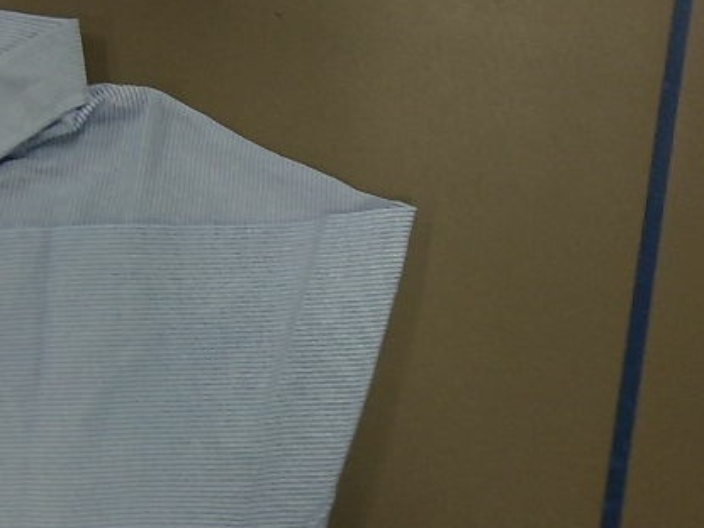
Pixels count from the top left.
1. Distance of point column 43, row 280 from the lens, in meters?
0.394 m
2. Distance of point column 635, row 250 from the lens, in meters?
0.422 m
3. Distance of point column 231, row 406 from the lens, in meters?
0.392 m
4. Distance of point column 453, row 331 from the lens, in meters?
0.411 m
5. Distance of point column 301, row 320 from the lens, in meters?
0.397 m
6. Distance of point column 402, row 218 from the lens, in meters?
0.405 m
